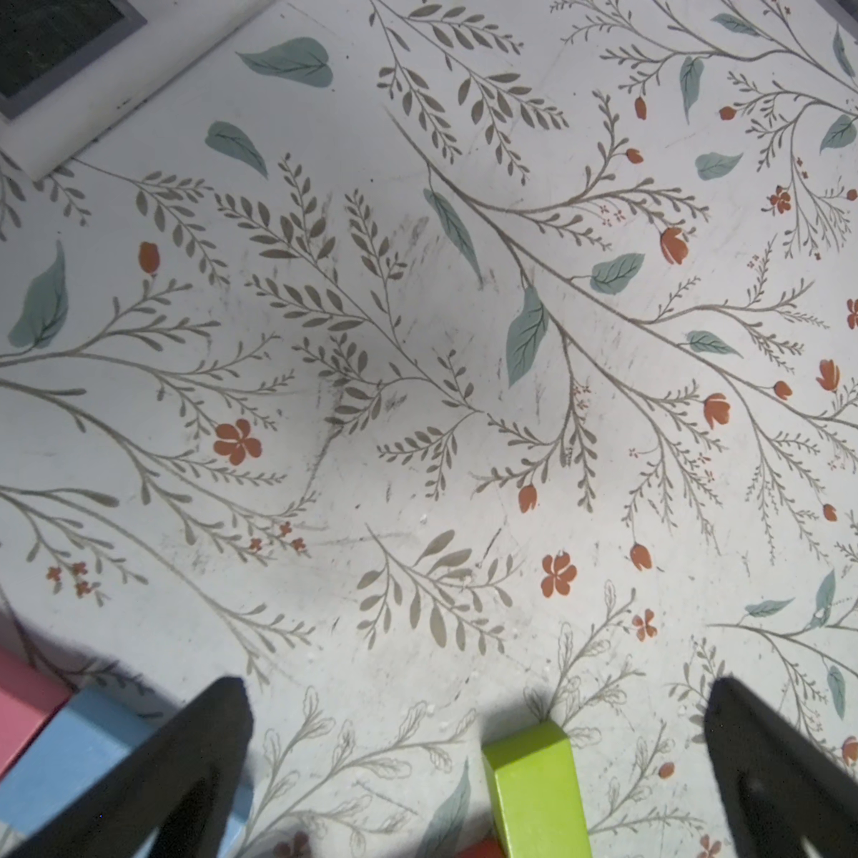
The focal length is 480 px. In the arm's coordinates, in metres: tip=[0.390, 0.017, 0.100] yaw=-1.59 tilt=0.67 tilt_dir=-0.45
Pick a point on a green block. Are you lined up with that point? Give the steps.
Green block: at (532, 795)
Going straight down, the gripper lands at: (403, 609)
Error right in the picture ≈ 0.043 m
Error up in the picture ≈ -0.059 m
Picture right, in the arm's axes = (cos(yaw), sin(yaw)) = (cos(-1.59), sin(-1.59)) = (-0.019, -1.000)
Picture up, in the arm's axes = (-sin(yaw), cos(yaw)) = (1.000, -0.019)
Move = error right * picture right + error up * picture up = 0.043 * (-0.019, -1.000) + (-0.059) * (1.000, -0.019) = (-0.060, -0.042) m
Target = tip + move = (0.390, 0.017) + (-0.060, -0.042) = (0.330, -0.025) m
Distance to move = sqrt((-0.060)^2 + (-0.042)^2) = 0.073 m
Lined up (within 0.02 m)? 0.073 >= 0.02, so no
